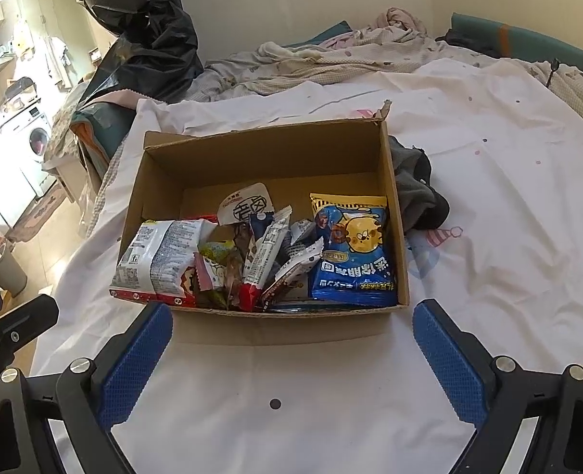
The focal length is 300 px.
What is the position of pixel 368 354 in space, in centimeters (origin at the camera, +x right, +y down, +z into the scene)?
(7.4, 11.4, 26.5)

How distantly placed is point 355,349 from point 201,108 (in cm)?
71.4

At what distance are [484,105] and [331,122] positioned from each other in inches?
20.85

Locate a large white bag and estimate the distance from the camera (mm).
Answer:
(160, 255), 255 mm

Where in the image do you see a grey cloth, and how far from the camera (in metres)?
(420, 187), 0.336 metres

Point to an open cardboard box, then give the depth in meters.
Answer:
(256,149), 0.322 meters

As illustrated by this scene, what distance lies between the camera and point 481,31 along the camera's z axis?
89.1 cm

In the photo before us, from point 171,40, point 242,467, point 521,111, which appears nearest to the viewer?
point 242,467

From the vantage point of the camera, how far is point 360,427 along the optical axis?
0.705 ft

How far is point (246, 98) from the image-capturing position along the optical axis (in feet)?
2.782

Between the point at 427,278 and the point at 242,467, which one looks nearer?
the point at 242,467

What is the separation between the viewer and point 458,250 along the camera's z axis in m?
0.317

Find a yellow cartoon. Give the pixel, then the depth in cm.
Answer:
[355,255], 25.0 cm

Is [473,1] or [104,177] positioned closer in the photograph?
[104,177]

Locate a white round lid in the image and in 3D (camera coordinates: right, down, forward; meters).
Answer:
(247, 202), at (-0.055, -0.042, 0.362)

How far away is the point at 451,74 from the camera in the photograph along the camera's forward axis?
66.0 cm

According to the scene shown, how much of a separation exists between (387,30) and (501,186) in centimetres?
92.8

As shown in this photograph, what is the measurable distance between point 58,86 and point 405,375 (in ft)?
11.542

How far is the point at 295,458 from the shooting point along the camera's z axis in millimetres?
203

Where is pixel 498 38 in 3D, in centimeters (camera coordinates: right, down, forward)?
(89.4, -82.9, 81.7)

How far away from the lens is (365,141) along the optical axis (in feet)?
0.990

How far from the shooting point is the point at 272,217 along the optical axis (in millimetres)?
330
